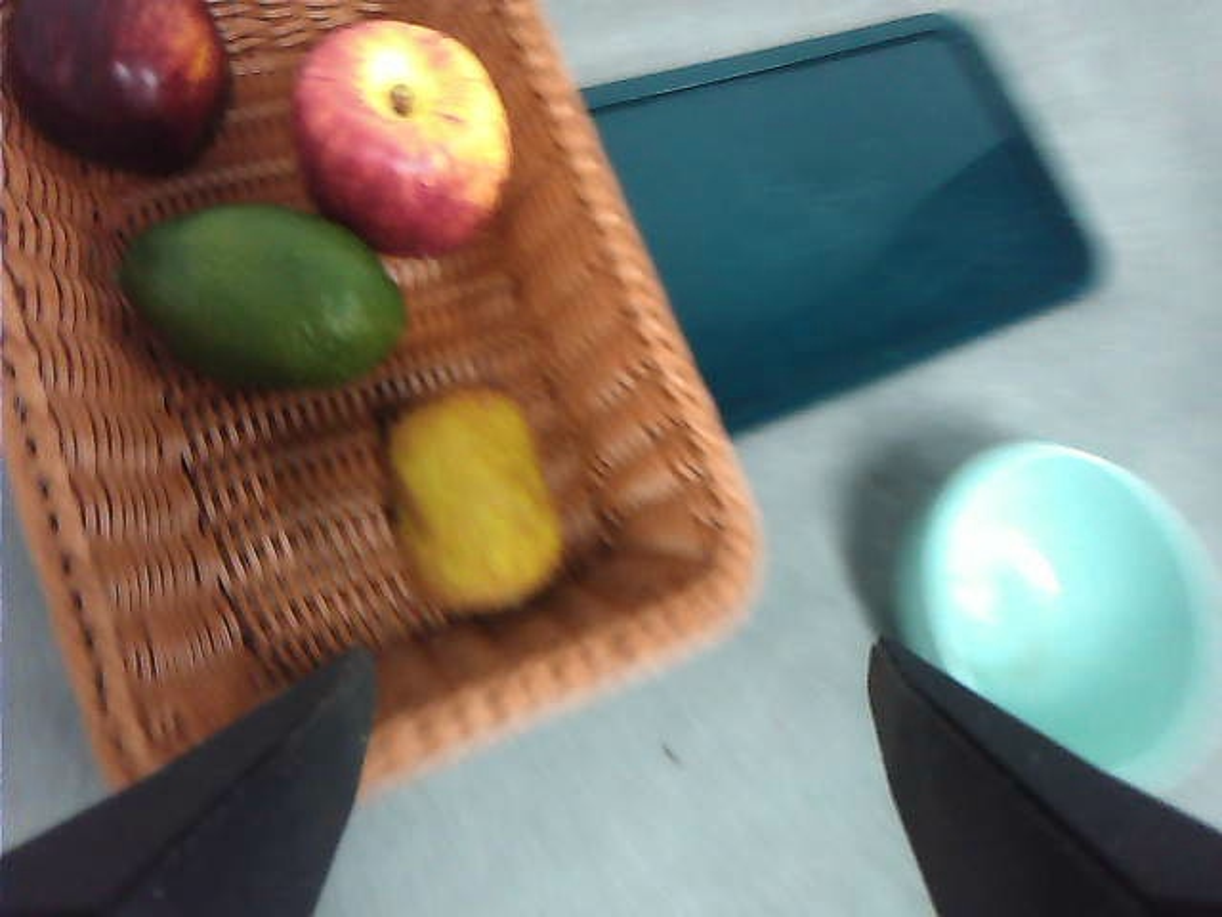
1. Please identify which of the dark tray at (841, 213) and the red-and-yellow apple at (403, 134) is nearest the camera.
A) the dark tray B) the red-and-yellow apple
B) the red-and-yellow apple
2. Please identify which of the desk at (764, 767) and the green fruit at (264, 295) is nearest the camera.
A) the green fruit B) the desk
A) the green fruit
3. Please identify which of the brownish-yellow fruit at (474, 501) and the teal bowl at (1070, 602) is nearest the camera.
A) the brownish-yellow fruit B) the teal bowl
A) the brownish-yellow fruit
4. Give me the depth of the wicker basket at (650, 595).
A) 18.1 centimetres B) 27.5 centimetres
B) 27.5 centimetres
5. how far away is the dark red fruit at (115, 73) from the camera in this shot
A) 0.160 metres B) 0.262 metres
B) 0.262 metres
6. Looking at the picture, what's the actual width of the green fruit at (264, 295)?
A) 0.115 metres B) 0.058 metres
B) 0.058 metres
